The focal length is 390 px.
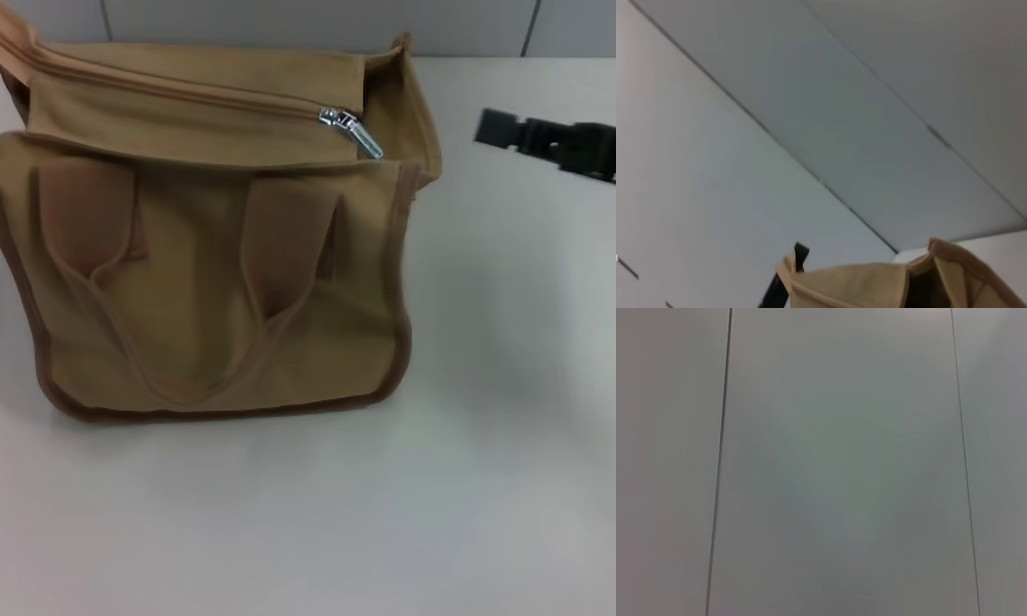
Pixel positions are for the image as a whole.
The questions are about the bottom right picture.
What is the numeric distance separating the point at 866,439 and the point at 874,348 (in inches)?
5.43

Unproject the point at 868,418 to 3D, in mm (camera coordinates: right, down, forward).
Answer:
(68, -61, 521)

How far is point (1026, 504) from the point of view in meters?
0.670

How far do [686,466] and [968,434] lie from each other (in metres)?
0.442

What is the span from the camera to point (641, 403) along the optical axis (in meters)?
0.378

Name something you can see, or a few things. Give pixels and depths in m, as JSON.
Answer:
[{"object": "grey panelled wall", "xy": [834, 463], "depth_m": 0.478}]

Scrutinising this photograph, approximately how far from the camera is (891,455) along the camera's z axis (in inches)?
20.77

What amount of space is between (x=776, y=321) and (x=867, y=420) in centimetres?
16.9

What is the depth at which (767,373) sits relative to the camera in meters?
0.456

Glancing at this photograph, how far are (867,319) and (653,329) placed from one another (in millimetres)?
292

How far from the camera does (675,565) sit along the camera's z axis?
0.361m

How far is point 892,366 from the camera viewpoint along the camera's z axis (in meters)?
0.565

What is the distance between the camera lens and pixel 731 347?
44.0cm

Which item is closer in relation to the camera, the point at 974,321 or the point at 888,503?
the point at 888,503

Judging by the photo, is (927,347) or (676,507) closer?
(676,507)

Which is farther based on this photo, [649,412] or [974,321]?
[974,321]

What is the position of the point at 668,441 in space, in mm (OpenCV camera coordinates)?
(-144, -22, 383)

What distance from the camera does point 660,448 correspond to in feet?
1.239
